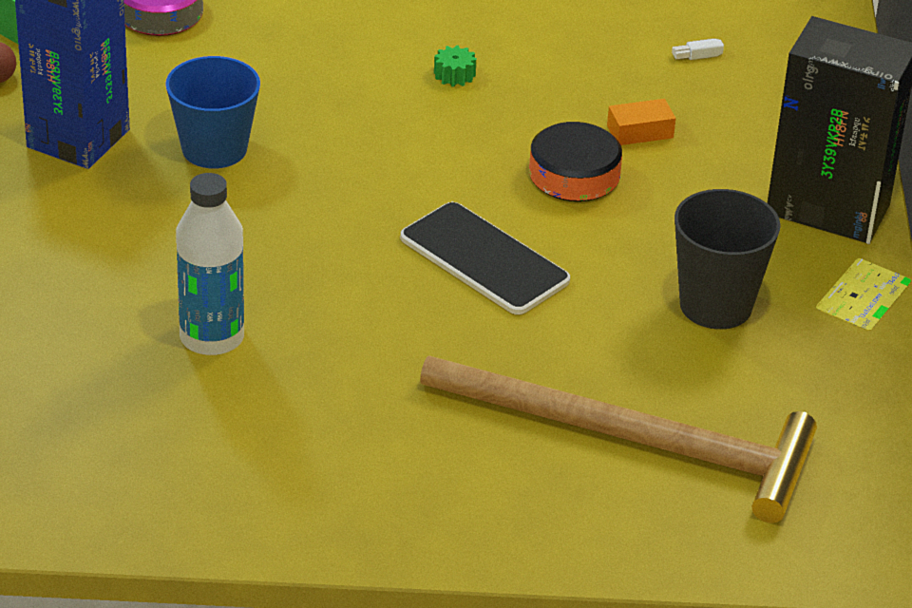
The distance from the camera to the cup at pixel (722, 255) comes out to 226 centimeters.
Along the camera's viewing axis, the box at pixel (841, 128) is 237 centimeters out.
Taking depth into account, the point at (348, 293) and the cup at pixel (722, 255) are 33 centimeters apart.
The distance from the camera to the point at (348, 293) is 235 centimeters.
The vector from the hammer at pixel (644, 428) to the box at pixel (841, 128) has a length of 36 centimeters.
